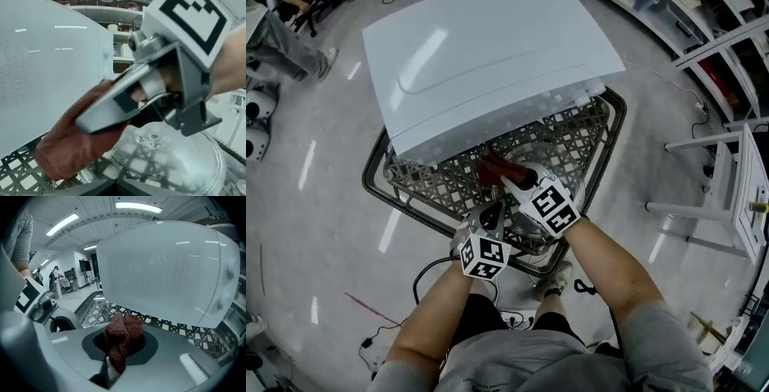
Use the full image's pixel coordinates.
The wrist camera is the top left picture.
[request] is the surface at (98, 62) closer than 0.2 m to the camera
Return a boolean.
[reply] false
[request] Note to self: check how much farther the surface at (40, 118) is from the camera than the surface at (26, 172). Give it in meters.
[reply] ~0.056 m
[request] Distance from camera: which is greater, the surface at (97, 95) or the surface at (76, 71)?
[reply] the surface at (76, 71)
